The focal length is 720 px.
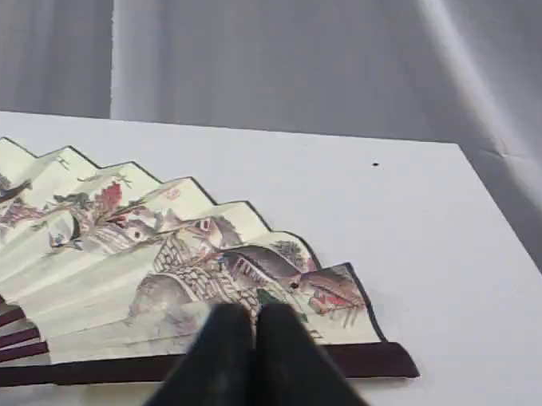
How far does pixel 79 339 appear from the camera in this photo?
0.391 m

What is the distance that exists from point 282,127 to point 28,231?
3.296ft

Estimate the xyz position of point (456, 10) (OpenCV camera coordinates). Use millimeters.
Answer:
(349, -362, 1371)

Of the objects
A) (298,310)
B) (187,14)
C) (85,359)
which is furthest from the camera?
(187,14)

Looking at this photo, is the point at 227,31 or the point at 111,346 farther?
the point at 227,31

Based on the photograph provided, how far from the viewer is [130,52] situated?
1392 mm

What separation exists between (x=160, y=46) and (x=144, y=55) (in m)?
0.036

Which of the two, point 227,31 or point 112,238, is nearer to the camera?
point 112,238

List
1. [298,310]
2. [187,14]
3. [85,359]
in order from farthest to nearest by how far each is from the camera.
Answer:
[187,14] > [298,310] > [85,359]

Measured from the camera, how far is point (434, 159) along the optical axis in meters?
0.678

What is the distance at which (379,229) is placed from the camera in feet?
1.828

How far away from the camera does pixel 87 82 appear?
142.5 centimetres

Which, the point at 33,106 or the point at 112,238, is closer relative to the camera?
the point at 112,238

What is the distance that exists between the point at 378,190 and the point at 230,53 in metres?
0.843

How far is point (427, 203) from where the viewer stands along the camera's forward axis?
0.600 meters

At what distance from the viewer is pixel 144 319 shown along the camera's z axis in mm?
413

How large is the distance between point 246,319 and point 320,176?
0.520m

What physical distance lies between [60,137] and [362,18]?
0.858 m

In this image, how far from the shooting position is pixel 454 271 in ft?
1.691

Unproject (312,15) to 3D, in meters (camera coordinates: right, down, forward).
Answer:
(0.078, -0.353, 1.363)

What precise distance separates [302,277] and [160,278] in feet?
0.303

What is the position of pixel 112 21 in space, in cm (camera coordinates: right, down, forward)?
(-30.2, -34.5, 137.0)

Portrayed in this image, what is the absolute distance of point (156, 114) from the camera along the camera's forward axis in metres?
1.446
